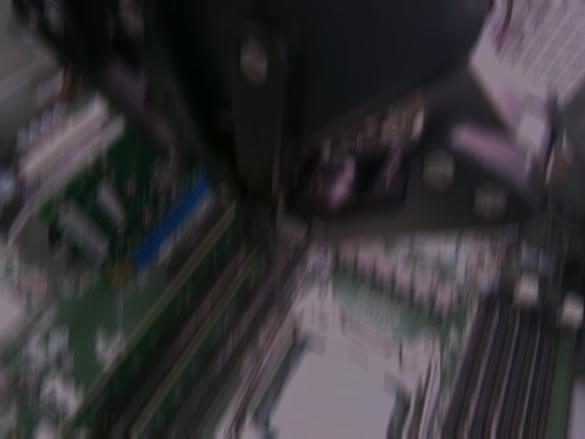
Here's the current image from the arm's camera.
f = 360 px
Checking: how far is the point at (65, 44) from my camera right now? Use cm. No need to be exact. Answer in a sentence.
The point at (65, 44) has a depth from the camera of 9 centimeters.
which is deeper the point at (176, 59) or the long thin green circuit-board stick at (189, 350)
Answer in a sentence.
In this photo, of the point at (176, 59) and the long thin green circuit-board stick at (189, 350), the more distant one is the long thin green circuit-board stick at (189, 350).
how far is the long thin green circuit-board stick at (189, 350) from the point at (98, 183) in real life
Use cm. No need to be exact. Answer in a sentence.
From the point at (98, 183) to the long thin green circuit-board stick at (189, 350) it is 8 centimeters.
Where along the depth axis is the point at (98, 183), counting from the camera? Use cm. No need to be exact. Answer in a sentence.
Seen from the camera, the point at (98, 183) lies at a depth of 14 centimeters.
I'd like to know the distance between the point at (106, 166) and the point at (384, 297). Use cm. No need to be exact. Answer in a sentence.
The point at (384, 297) lies at a distance from the point at (106, 166) of about 14 centimeters.
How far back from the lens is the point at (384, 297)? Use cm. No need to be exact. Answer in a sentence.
Judging by eye, the point at (384, 297) is 18 centimeters from the camera.
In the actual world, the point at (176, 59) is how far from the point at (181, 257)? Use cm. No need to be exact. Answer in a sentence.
The point at (176, 59) and the point at (181, 257) are 12 centimeters apart.
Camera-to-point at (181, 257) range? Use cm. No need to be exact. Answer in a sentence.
The point at (181, 257) lies at roughly 18 centimeters from the camera.
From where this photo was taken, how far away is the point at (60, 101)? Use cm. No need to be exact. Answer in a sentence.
The depth of the point at (60, 101) is 23 centimeters.
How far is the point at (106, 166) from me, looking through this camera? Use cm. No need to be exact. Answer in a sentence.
Relative to the camera, the point at (106, 166) sits at a depth of 13 centimeters.
